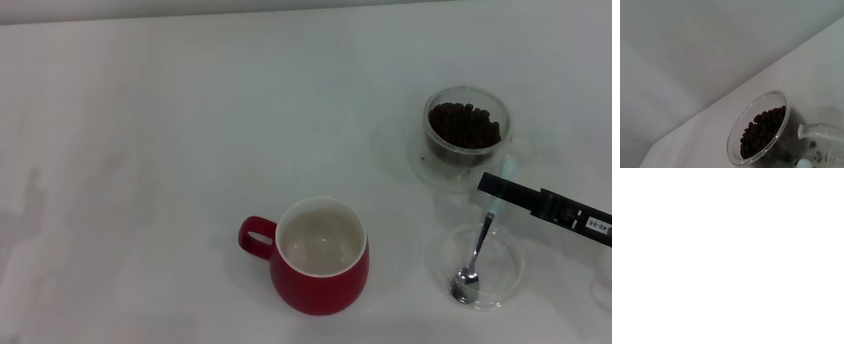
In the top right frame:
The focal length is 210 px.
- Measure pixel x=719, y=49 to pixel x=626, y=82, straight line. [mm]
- It comes to 311 mm.
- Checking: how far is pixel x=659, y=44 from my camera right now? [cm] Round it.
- Estimated at 52 cm.
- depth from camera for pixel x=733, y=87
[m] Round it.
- I'd estimate 0.58 m.
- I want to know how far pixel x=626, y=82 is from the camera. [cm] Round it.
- It's about 63 cm away.
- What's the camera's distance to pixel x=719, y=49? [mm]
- Depth: 508 mm.
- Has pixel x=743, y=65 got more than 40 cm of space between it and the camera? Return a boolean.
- True
